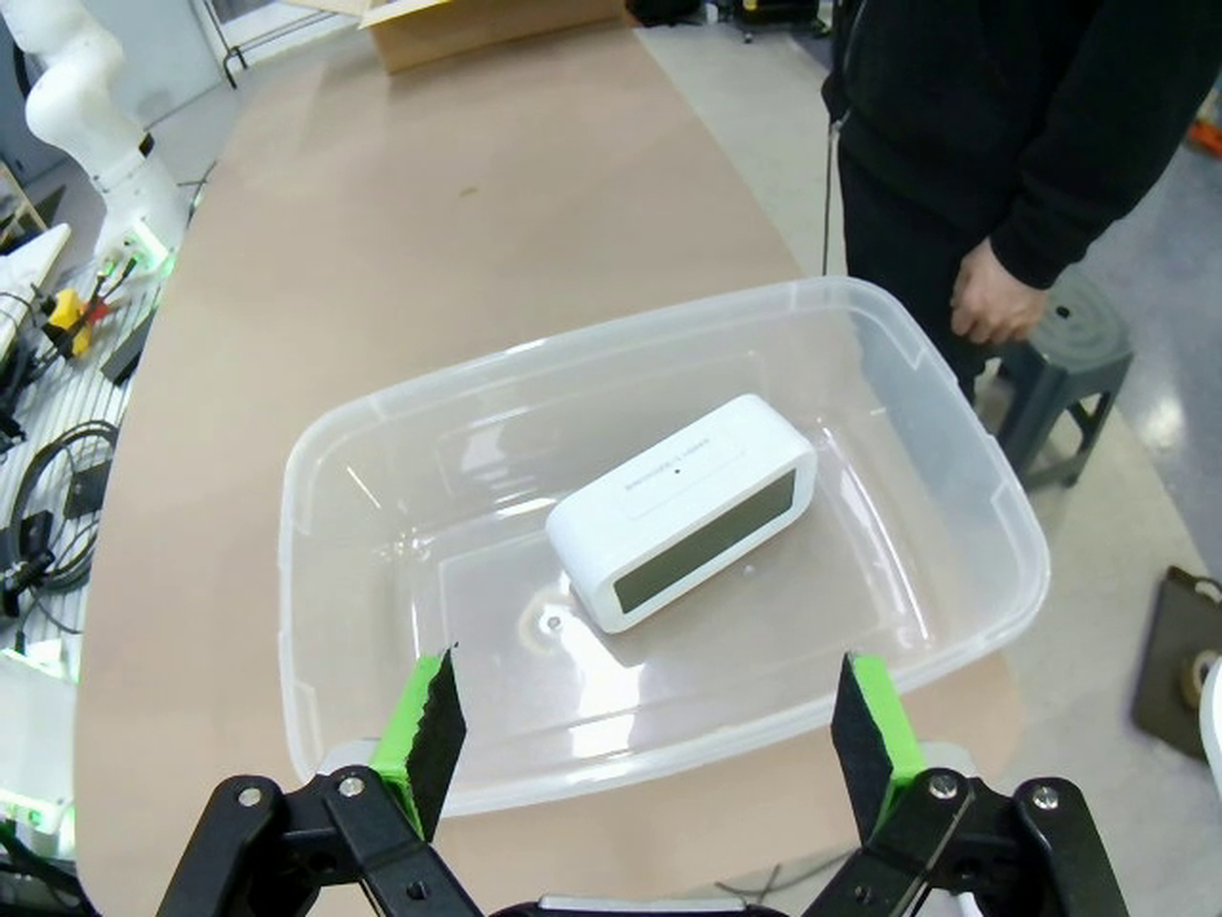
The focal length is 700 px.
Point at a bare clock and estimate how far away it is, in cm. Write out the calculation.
Position in the image: (684, 509)
Edge pixels: (571, 579), (807, 437)
Apparent size = √((807 − 571)² + (579 − 437)²) = 275 px
True size ≈ 13.3 cm
Depth = focal length × true size ÷ apparent size = 700 × 13.3 ÷ 275 = 33.9 cm
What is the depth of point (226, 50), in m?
2.868
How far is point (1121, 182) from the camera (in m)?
0.378
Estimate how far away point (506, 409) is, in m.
0.363
